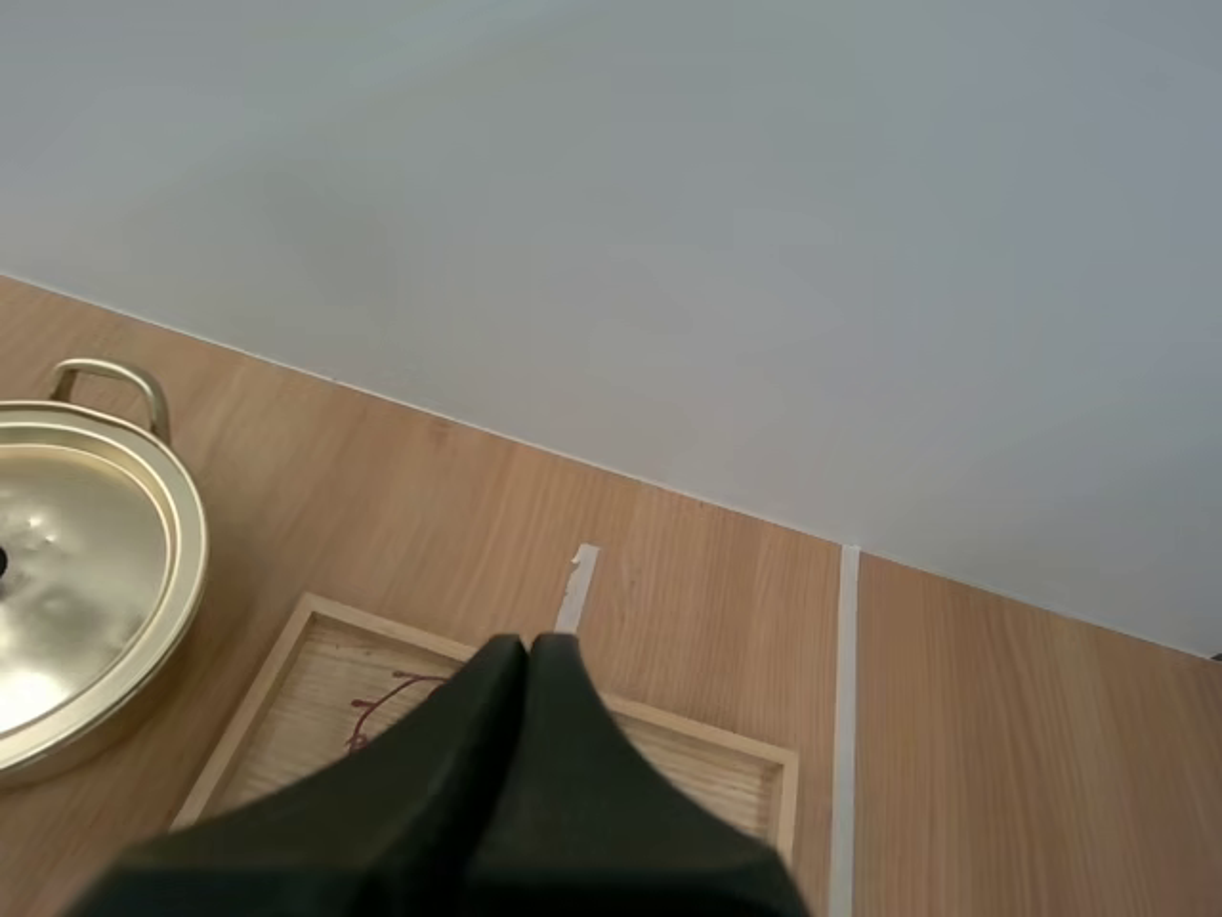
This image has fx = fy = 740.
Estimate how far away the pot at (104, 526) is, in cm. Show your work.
True size ≈ 17.1 cm
Opposite edges: (104, 362), (104, 746)
Size in pixels = 746 − 362 = 384 px
Depth = focal length × true size / size in pixels = 740 × 17.1 / 384 = 33.0 cm
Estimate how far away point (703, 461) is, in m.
0.453
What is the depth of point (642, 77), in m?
0.283
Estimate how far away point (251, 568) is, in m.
0.393
